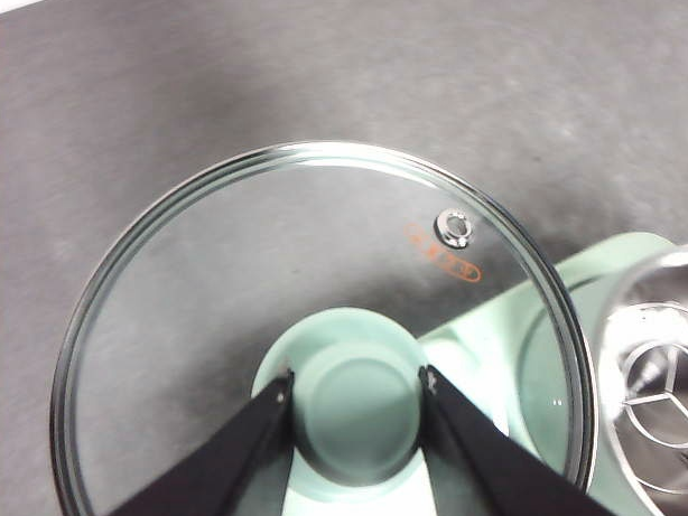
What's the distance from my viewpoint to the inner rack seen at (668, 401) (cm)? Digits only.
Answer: 30.2
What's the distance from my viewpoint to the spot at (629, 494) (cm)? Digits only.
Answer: 23.4
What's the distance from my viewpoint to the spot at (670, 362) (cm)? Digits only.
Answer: 30.7
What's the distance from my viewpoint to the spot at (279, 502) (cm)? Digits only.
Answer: 10.4
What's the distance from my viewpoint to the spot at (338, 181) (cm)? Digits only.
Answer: 40.3
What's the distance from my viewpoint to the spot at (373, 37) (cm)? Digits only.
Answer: 44.1
